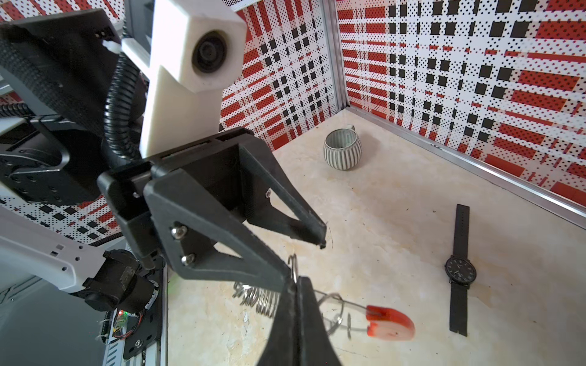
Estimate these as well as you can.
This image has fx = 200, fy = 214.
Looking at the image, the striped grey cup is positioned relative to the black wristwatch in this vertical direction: up.
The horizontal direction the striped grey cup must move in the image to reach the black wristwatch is right.
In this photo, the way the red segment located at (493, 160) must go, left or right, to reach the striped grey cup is left.
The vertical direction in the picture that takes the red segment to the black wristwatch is down.
